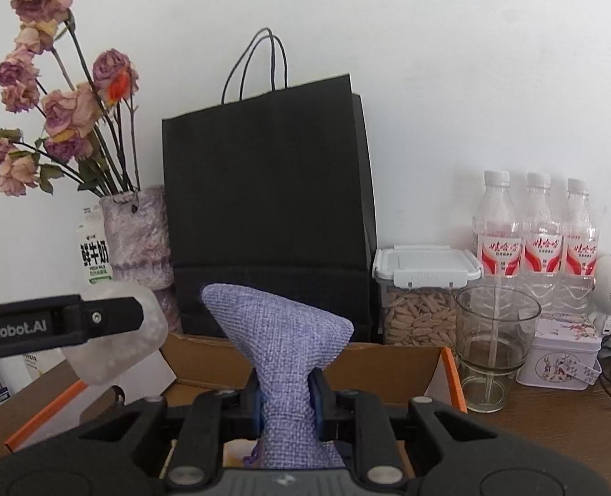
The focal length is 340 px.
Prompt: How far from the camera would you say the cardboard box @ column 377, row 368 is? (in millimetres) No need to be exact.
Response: 294 mm

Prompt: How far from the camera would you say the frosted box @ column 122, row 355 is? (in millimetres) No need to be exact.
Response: 148 mm

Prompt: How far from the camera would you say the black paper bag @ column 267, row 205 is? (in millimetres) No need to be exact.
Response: 365 mm

